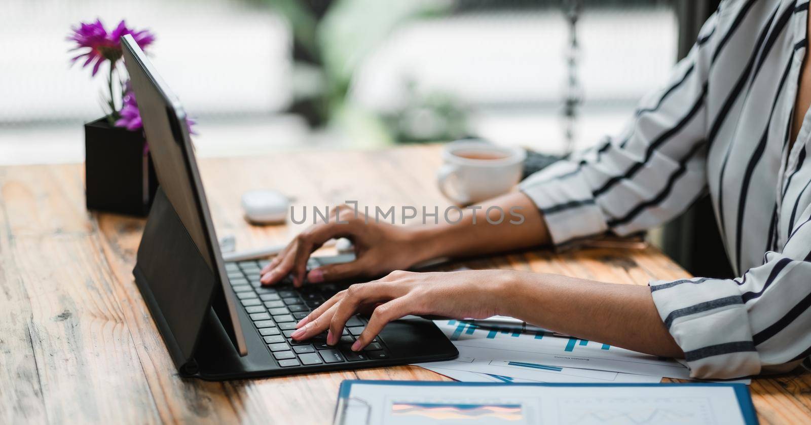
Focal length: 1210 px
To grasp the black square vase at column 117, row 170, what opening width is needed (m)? 0.079 m
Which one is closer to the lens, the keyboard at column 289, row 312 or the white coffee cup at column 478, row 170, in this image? the keyboard
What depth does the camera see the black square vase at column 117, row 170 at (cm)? 136.2 cm
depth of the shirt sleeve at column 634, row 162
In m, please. 1.345 m
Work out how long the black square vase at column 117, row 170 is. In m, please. 0.115 m
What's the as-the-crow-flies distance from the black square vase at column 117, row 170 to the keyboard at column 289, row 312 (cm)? 33.7 cm
